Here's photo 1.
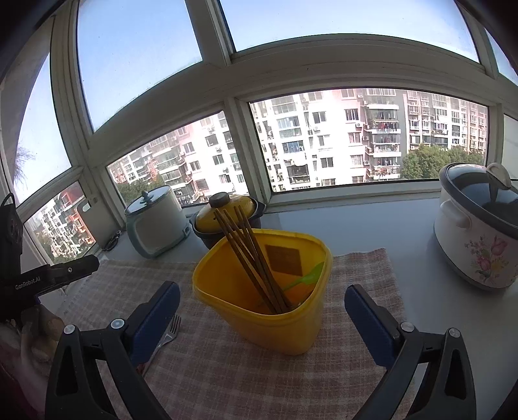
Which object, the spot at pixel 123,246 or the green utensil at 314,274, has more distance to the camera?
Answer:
Probably the spot at pixel 123,246.
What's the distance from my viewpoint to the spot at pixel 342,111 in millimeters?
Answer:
Approximately 425 mm.
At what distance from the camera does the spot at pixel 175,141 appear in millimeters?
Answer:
The depth is 561 mm.
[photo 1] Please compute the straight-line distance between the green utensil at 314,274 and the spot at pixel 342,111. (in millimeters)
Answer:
Close to 437 mm.
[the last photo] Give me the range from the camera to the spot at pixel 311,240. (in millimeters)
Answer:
Depth: 220 mm.
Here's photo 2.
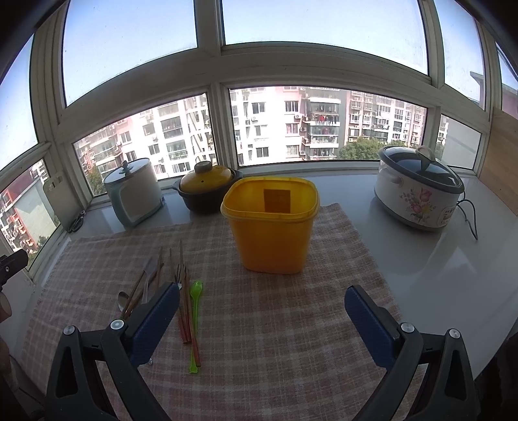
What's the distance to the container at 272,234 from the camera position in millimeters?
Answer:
It's about 279 mm away.
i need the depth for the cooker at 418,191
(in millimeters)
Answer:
339 mm, roughly.
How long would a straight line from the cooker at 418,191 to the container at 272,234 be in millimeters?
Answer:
That's roughly 352 mm.
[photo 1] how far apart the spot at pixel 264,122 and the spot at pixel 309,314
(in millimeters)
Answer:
The distance is about 482 mm.
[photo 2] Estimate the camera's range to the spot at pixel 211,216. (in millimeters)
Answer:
It's about 507 mm away.
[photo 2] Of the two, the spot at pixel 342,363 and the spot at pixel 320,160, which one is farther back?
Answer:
The spot at pixel 320,160 sits farther back.
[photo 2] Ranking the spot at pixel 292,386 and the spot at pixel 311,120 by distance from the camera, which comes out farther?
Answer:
The spot at pixel 311,120 is the farther one.
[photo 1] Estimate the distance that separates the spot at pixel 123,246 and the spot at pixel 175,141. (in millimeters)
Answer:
I get 451 mm.
